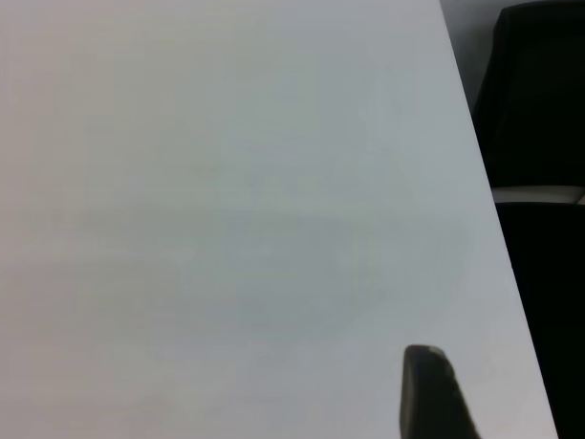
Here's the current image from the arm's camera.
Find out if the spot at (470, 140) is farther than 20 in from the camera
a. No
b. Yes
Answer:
b
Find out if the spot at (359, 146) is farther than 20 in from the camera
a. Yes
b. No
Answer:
a
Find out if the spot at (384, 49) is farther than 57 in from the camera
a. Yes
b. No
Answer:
b
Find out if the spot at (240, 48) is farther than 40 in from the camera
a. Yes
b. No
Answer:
b
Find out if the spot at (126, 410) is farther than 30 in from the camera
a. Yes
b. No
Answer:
b
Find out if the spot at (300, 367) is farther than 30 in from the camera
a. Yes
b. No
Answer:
b
